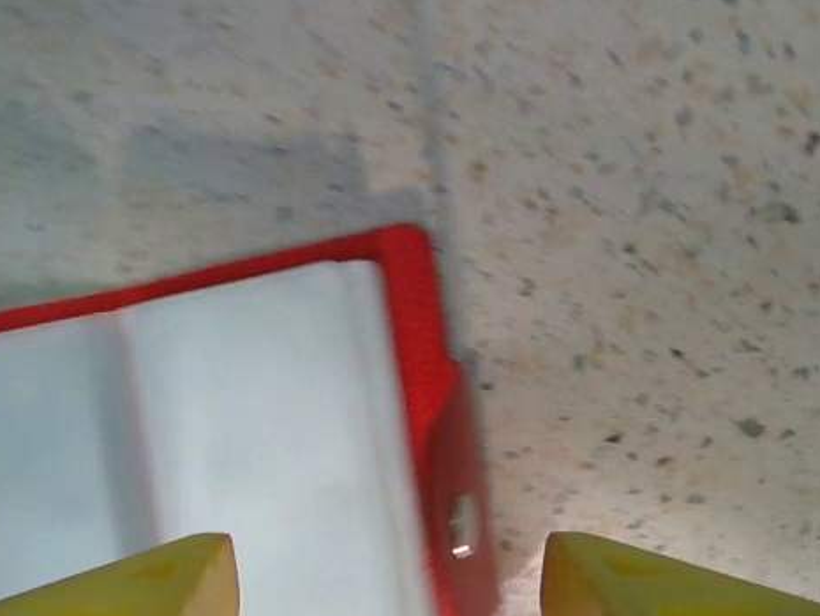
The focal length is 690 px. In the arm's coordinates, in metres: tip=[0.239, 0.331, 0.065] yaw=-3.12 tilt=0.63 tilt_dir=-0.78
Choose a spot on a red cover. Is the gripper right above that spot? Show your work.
Red cover: at (436, 398)
Where the gripper would land: (503, 478)
Gap right in the image ≈ -0.013 m
Gap up in the image ≈ 0.016 m
Image right, in the arm's axes = (cos(yaw), sin(yaw)) = (cos(-3.12), sin(-3.12)) = (-1.000, -0.022)
Image up, in the arm's axes = (-sin(yaw), cos(yaw)) = (0.022, -1.000)
Move = gap right · image right + gap up · image up = -0.013 · (-1.000, -0.022) + 0.016 · (0.022, -1.000) = (0.013, -0.016) m
Goal = tip + move = (0.239, 0.331) + (0.013, -0.016) = (0.252, 0.315) m
Distance to move = √(0.013² + (-0.016)²) = 0.021 m
Lined up (within 0.02 m)? 0.021 ≥ 0.02, so no
